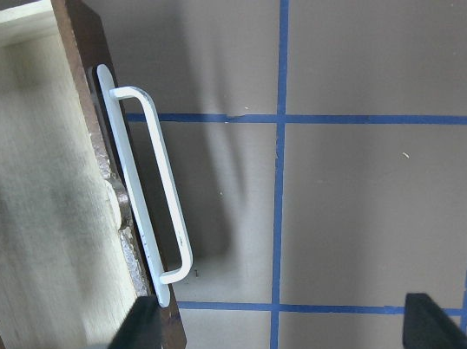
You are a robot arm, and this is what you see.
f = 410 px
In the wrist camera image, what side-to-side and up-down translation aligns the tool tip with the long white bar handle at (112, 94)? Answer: I'd say 13 centimetres left and 9 centimetres up.
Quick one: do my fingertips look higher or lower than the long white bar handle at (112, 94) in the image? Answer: The fingertips are lower in the image.
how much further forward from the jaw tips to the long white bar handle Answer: 18 centimetres from the fingertips.
